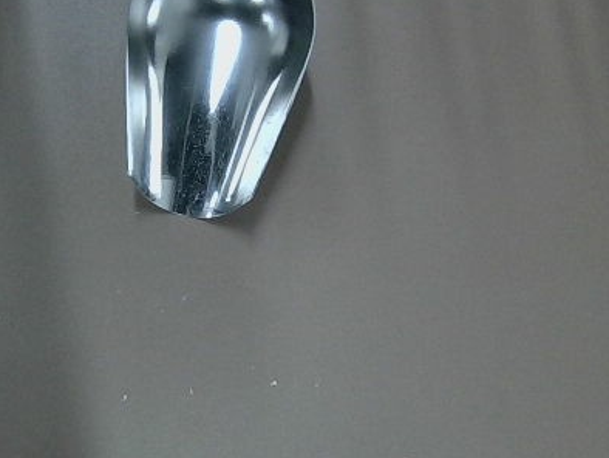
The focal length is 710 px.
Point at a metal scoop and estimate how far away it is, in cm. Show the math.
Pixel: (223, 6)
Endpoints: (127, 54), (308, 54)
Size in the image = 308 - 127 = 181 px
Physical size ≈ 9.4 cm
Distance = focal length * physical size / size in the image = 710 * 9.4 / 181 = 36.9 cm
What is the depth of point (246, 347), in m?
0.394
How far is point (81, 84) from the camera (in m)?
0.398
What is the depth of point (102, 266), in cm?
39.3
